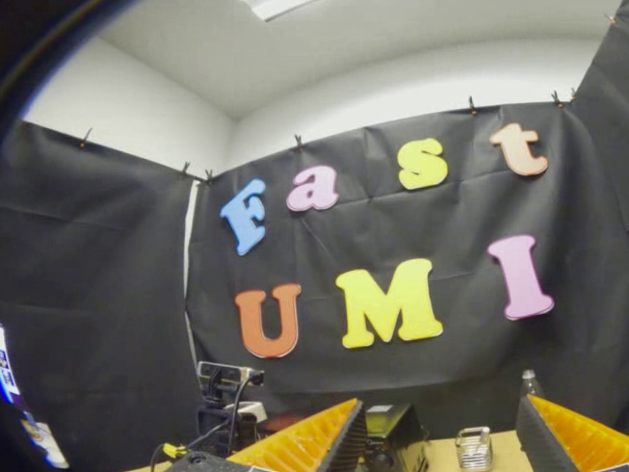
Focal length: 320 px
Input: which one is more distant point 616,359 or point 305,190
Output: Point 305,190
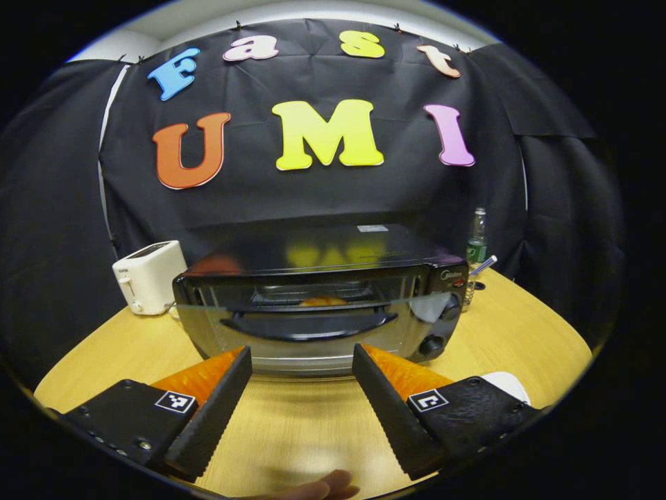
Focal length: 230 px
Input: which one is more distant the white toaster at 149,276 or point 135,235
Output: Point 135,235
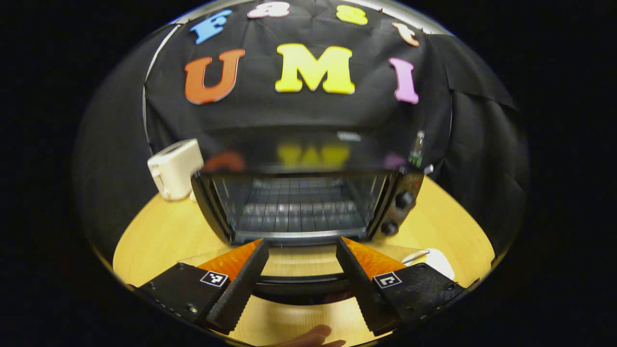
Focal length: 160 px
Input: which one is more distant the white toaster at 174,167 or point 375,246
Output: The white toaster at 174,167
